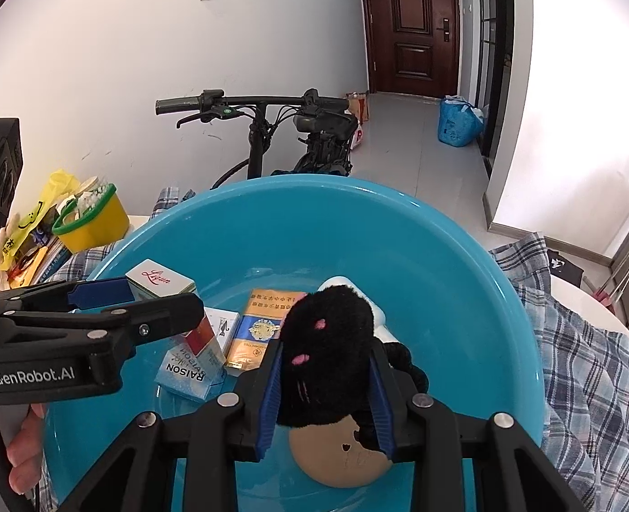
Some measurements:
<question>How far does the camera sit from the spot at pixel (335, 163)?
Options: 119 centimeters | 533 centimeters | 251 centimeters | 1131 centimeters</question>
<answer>119 centimeters</answer>
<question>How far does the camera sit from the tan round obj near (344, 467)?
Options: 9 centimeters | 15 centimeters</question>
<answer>15 centimeters</answer>
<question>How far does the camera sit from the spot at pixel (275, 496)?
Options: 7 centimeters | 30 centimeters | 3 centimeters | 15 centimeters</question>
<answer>15 centimeters</answer>
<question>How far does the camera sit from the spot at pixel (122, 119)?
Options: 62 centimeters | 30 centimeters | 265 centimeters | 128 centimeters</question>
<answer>62 centimeters</answer>
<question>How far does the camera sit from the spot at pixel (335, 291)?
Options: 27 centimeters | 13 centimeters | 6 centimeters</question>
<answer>13 centimeters</answer>
